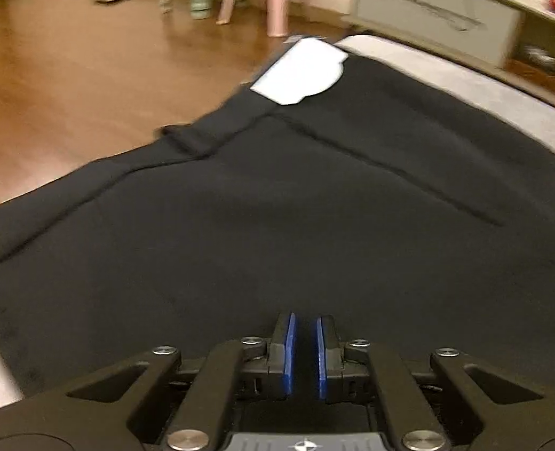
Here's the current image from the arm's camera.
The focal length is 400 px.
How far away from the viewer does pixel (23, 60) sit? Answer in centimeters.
150.2
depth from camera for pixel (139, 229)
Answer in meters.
0.184
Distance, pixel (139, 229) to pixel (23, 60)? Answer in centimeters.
193.3
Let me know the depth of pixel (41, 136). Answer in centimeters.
106.1
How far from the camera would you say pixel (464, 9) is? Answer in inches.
43.6
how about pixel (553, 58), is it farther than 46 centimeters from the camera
yes
